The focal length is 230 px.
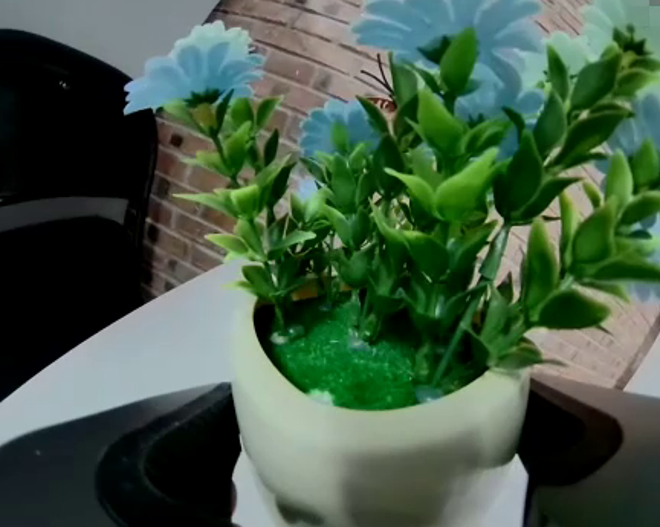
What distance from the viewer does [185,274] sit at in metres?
0.55

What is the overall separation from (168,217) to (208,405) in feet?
1.92

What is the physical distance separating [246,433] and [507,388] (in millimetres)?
90

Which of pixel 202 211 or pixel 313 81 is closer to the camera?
pixel 313 81

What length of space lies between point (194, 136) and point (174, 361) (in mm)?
480

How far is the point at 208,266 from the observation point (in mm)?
538

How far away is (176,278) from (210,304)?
34.3 cm

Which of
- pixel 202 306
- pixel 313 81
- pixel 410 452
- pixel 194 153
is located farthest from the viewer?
pixel 194 153

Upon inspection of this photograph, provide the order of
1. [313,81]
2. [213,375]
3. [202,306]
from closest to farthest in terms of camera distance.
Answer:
1. [213,375]
2. [202,306]
3. [313,81]

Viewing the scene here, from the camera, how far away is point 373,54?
381 millimetres

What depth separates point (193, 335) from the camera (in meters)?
0.24

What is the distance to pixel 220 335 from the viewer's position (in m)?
0.27

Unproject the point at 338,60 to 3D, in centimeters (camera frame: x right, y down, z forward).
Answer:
(0.2, -42.5, 39.2)

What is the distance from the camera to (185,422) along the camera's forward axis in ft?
0.19

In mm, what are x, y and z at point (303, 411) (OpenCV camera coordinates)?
(-9, 41, 59)

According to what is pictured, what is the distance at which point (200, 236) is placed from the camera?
20.45 inches

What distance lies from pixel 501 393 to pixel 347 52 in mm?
589

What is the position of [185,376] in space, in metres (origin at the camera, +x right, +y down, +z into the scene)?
(-0.139, 0.105, 0.194)

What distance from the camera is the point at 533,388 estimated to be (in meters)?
0.06

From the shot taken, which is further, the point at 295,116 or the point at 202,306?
the point at 295,116

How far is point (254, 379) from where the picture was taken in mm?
72

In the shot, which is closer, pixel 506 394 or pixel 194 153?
pixel 506 394

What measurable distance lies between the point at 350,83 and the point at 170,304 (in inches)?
19.75
